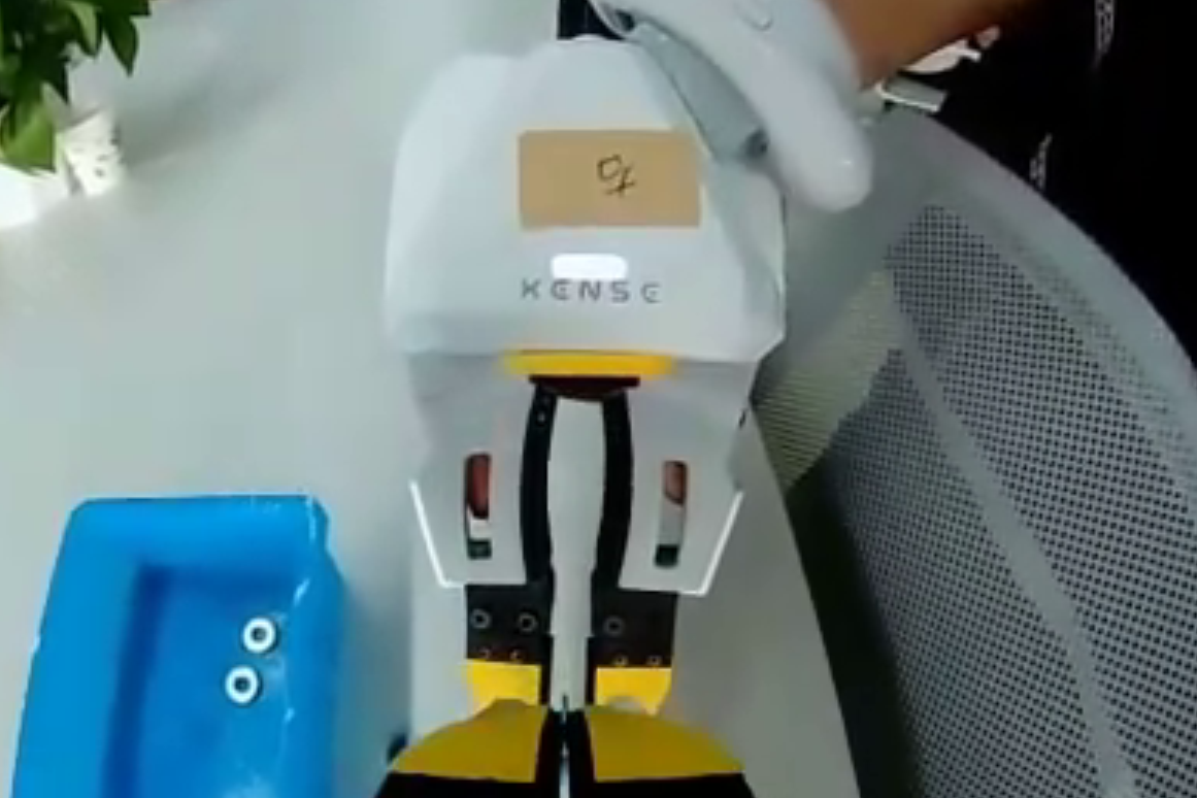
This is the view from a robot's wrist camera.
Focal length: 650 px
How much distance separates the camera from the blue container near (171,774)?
Depth: 196 mm.
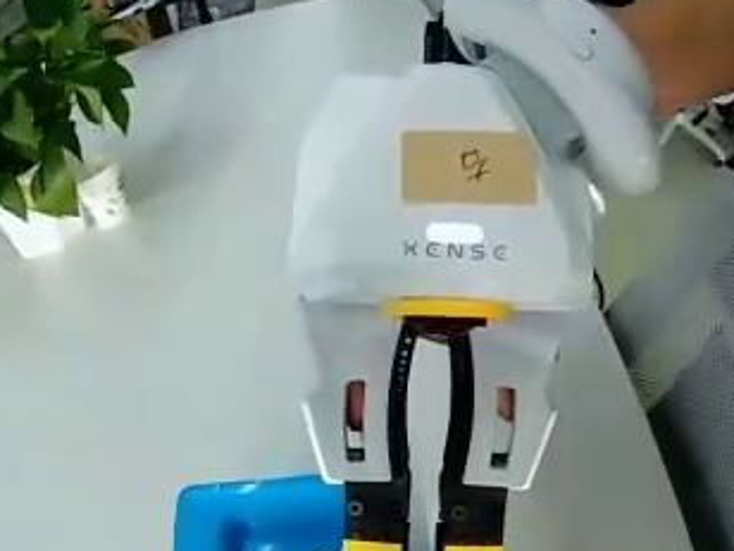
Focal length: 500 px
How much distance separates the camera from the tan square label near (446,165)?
Depth: 87 mm.
